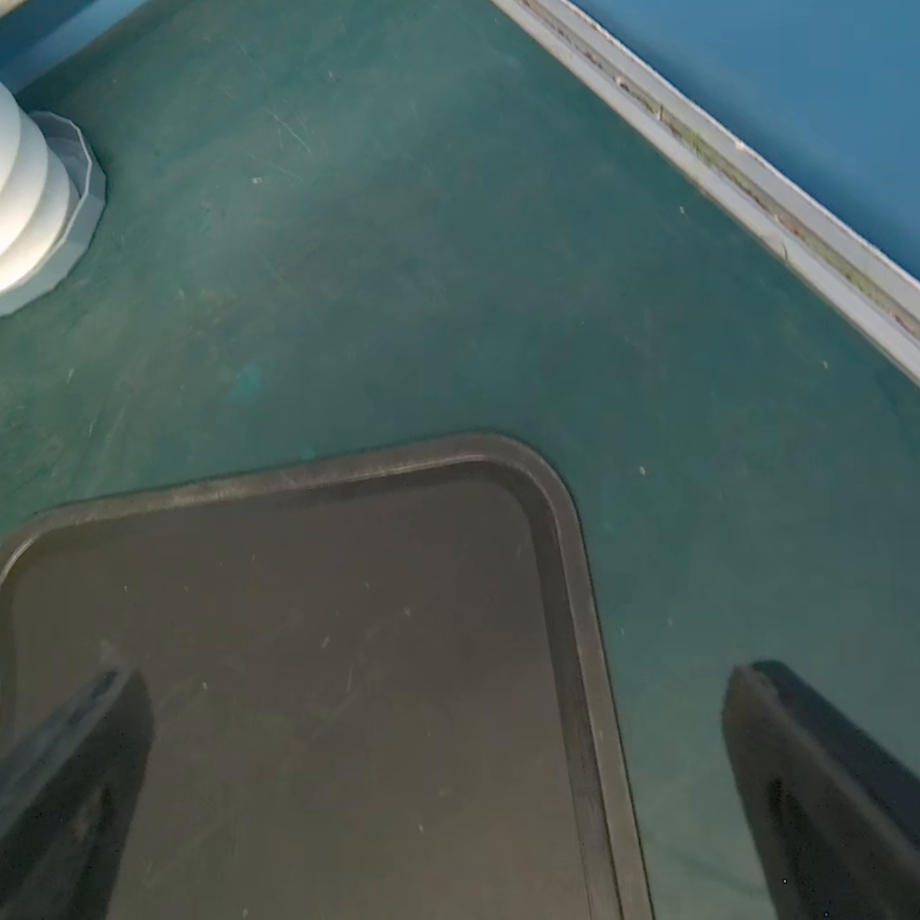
**How much lateral travel brings the tool tip in line with the cutting board at pixel (x=331, y=603) in millimetres? No need to be exact.**
46 mm to the left.

**Determine if the end effector, advanced 200 mm along its pointing direction, would still be short of the cutting board at pixel (x=331, y=603). Answer yes or no.**
No.

